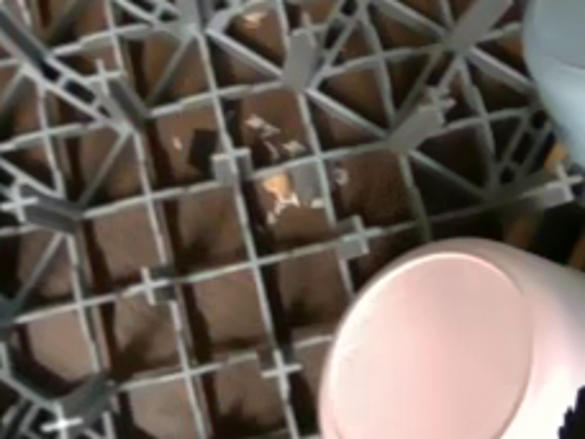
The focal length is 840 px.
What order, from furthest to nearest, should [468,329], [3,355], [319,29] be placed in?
[3,355] > [319,29] > [468,329]

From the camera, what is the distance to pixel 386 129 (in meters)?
0.376

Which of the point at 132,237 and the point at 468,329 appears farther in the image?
the point at 132,237

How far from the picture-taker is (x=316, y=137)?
1.214 ft

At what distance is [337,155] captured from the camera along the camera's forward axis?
0.370m

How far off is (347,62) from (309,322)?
0.116 m

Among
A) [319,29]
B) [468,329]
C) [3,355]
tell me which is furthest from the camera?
[3,355]

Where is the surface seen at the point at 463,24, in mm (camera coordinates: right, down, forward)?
(71, -81, 343)

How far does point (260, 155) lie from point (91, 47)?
9.1 cm

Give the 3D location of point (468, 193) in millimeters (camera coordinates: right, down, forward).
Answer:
(78, -12, 375)

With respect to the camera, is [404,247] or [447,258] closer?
[447,258]

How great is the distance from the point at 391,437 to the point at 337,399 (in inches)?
1.08

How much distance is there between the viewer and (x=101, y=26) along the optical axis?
37.6 cm

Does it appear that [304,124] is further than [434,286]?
Yes

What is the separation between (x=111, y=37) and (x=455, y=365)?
0.207 m

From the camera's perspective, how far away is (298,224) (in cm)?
37.7

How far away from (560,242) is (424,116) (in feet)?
0.359

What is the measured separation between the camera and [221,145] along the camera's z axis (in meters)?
0.373

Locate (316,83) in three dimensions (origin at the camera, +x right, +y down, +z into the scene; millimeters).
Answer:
(11, -62, 372)

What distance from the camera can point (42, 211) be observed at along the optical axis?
345 mm

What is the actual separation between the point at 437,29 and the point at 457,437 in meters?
0.187

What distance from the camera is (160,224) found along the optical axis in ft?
1.211

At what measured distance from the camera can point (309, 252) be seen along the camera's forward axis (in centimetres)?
37.4
